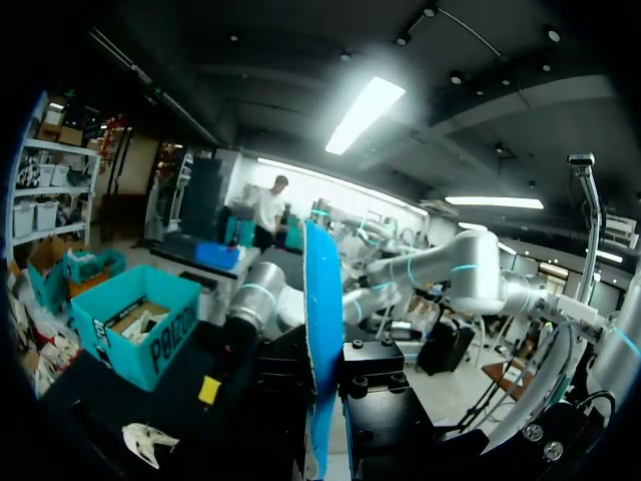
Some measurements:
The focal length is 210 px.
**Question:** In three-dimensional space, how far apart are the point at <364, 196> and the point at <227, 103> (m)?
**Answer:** Approximately 3.67 m

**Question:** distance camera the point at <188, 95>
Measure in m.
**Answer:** Approximately 2.15 m

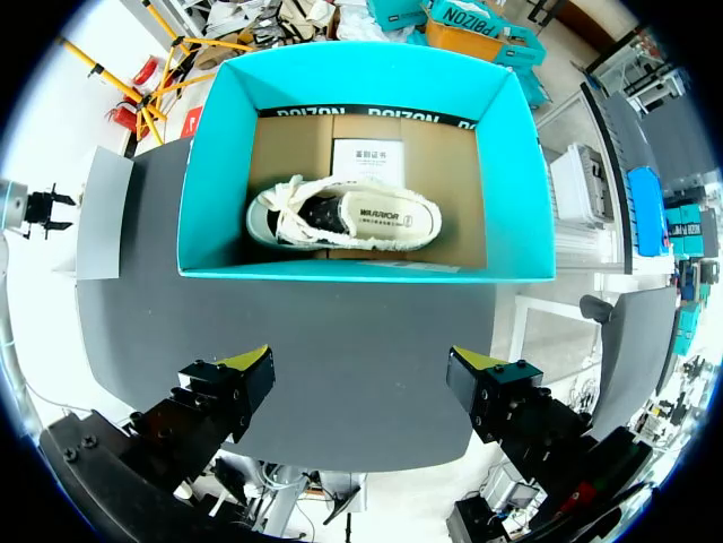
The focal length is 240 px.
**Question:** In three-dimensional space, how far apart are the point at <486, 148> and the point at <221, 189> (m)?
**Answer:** Approximately 0.40 m

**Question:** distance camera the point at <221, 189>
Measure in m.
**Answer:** Approximately 0.26 m

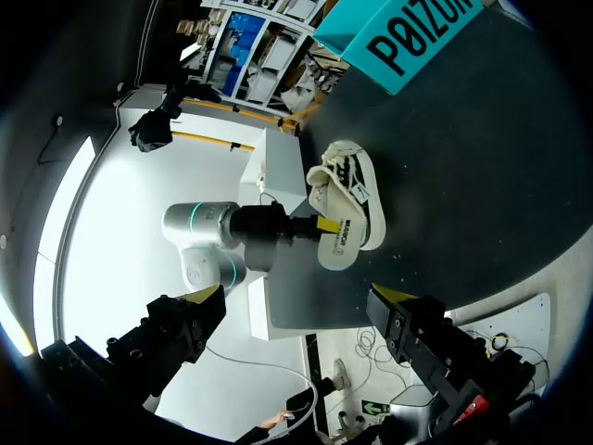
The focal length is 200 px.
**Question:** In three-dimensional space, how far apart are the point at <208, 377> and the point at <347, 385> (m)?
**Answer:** Approximately 1.14 m

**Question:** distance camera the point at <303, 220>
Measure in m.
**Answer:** Approximately 0.33 m

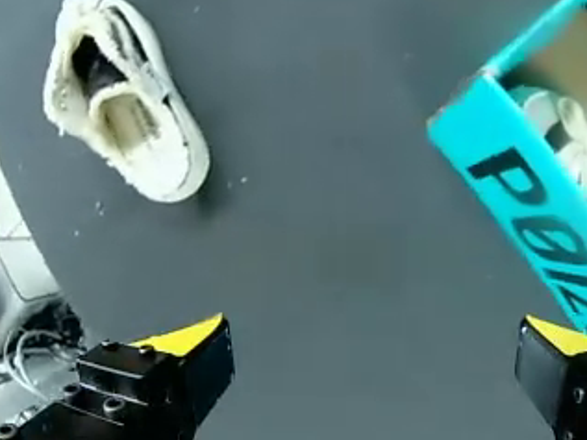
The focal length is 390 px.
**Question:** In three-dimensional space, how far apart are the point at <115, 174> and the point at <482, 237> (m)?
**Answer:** Approximately 0.37 m

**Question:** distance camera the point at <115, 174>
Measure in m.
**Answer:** Approximately 0.37 m

